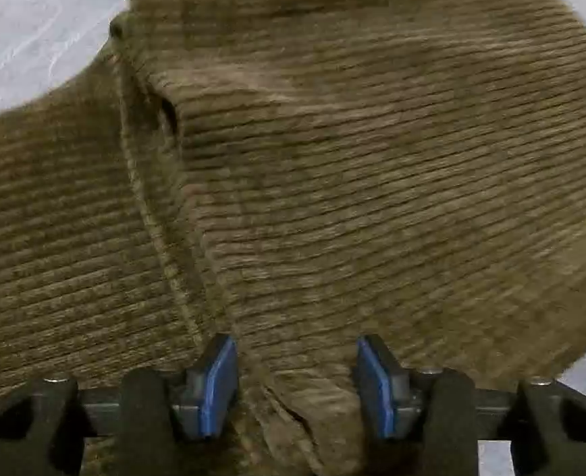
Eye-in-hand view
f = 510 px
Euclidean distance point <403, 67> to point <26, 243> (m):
0.170
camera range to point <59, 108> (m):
0.183
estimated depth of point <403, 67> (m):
0.212
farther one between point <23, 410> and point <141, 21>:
point <141, 21>
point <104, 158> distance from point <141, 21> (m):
0.059
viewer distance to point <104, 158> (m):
0.179
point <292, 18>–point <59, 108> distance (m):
0.107
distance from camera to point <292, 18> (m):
0.211
